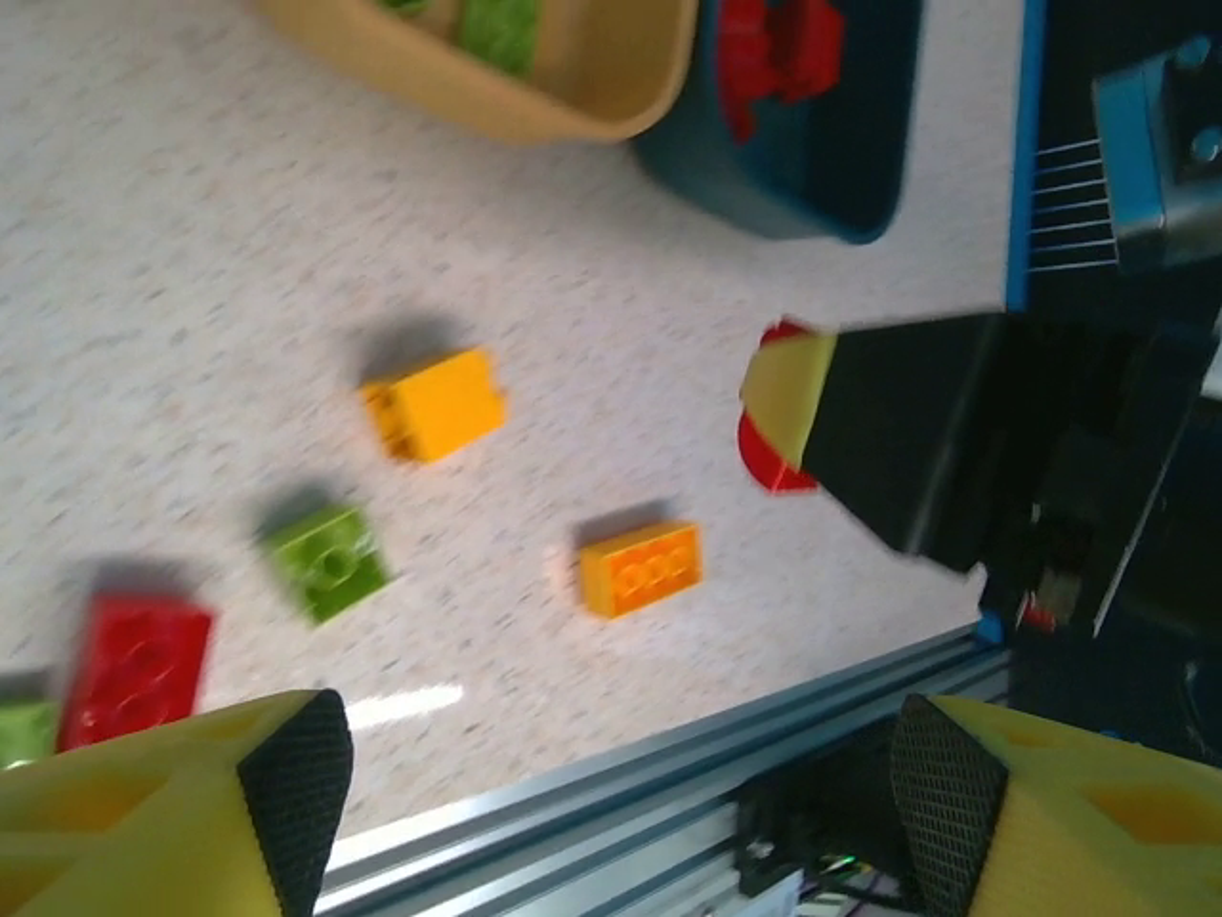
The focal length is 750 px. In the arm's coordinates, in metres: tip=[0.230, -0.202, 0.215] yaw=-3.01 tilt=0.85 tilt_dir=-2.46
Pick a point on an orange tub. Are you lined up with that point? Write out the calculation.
Orange tub: pixel (608, 71)
Where the gripper would land if lowered straight down: (194, 531)
Error right in the picture ~ 0.154 m
Error up in the picture ~ 0.181 m
Picture right, in the arm's axes = (cos(yaw), sin(yaw)) = (cos(-3.01), sin(-3.01)) = (-0.991, -0.131)
Picture up, in the arm's axes = (-sin(yaw), cos(yaw)) = (0.131, -0.991)
Move = error right * picture right + error up * picture up = 0.154 * (-0.991, -0.131) + 0.181 * (0.131, -0.991) = (-0.129, -0.200) m
New position = tip + move = (0.230, -0.202) + (-0.129, -0.200) = (0.101, -0.402) m
Distance to move = sqrt((-0.129)**2 + (-0.200)**2) = 0.238 m
Lined up (within 0.02 m)? 0.238 >= 0.02, so no
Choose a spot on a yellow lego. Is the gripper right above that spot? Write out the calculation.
Yellow lego: pixel (638, 568)
Where the gripper would land if lowered straight down: (194, 531)
Error right in the picture ~ 0.181 m
Error up in the picture ~ -0.034 m
Picture right, in the arm's axes = (cos(yaw), sin(yaw)) = (cos(-3.01), sin(-3.01)) = (-0.991, -0.131)
Picture up, in the arm's axes = (-sin(yaw), cos(yaw)) = (0.131, -0.991)
Move = error right * picture right + error up * picture up = 0.181 * (-0.991, -0.131) + (-0.034) * (0.131, -0.991) = (-0.184, 0.010) m
New position = tip + move = (0.230, -0.202) + (-0.184, 0.010) = (0.046, -0.192) m
Distance to move = sqrt((-0.184)**2 + 0.010**2) = 0.184 m
Lined up (within 0.02 m)? 0.184 >= 0.02, so no
